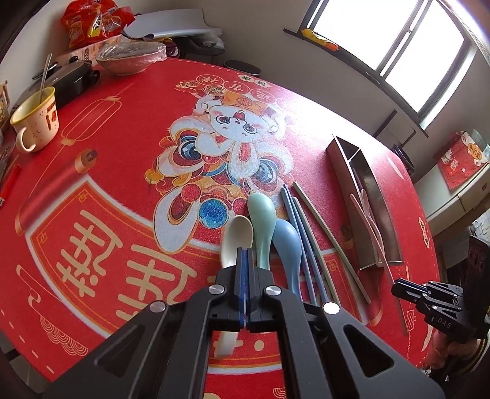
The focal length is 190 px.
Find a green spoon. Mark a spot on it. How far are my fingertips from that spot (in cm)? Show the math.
Where the fingertips would meet: at (243, 253), depth ≈ 13.1 cm
Green spoon: at (260, 215), depth ≈ 21.6 cm
Ahead = object depth − fingertip depth = 21.6 − 13.1 = 8.5 cm
Right of the fingertips ≈ 2.0 cm
Down from the fingertips ≈ -2.2 cm
Distance = √(ahead² + right² + down²) = √(8.5² + 2.0² + (-2.2)²) = 9.0 cm
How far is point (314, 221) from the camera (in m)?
0.26
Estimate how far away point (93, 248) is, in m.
0.15
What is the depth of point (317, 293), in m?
0.20
